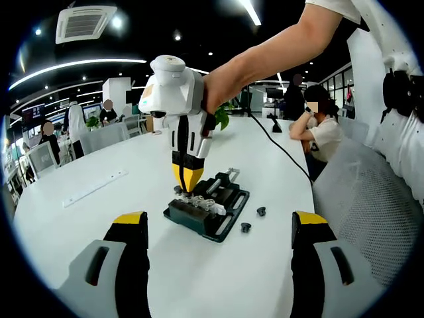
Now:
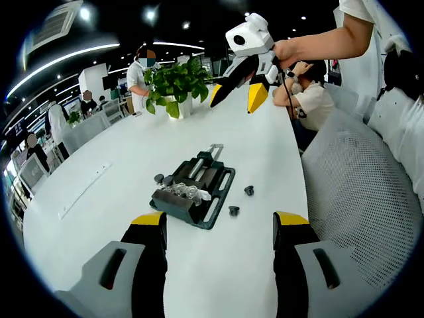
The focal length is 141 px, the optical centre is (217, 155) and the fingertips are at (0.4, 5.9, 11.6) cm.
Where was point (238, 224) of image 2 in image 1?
[250, 240]
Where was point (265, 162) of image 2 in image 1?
[277, 188]
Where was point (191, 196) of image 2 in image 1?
[207, 208]
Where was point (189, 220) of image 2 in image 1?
[202, 231]
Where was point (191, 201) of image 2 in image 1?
[207, 213]
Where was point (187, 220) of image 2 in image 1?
[200, 231]
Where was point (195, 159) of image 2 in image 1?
[212, 179]
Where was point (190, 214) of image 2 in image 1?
[204, 225]
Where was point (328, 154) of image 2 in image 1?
[337, 181]
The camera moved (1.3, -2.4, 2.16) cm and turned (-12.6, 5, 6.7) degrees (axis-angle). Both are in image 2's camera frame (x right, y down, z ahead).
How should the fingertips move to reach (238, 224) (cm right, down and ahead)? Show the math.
Same point in image 1: (250, 240)
Lens distortion: too large to triangulate
Depth by eye ≈ 20.7 cm
Right of the camera ≈ 3.5 cm
Down from the camera ≈ 11.2 cm
From the fingertips = (right, down, depth) - fingertips = (3.5, 11.2, 20.7) - (0.4, 5.9, 11.6) = (3.1, 5.3, 9.1) cm
If I closed now, would that point be between the fingertips? no
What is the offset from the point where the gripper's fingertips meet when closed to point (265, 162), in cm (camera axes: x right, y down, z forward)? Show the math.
Same point in image 1: (277, 188)
Lens distortion: too large to triangulate
Depth by eye ≈ 33.0 cm
Right of the camera ≈ 11.8 cm
Down from the camera ≈ 1.8 cm
From the fingertips = (right, down, depth) - fingertips = (11.8, 1.8, 33.0) - (0.4, 5.9, 11.6) = (11.4, -4.1, 21.4) cm
If I closed now, would that point be between the fingertips? no
